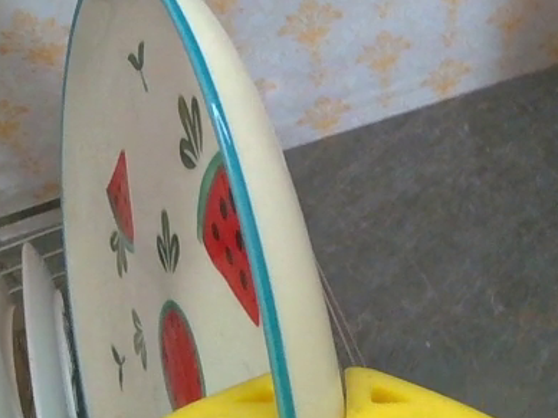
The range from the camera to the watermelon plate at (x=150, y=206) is 18.3 centimeters.
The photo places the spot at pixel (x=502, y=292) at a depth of 50.6 centimeters.
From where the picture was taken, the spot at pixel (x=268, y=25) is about 48.6 centimeters away.
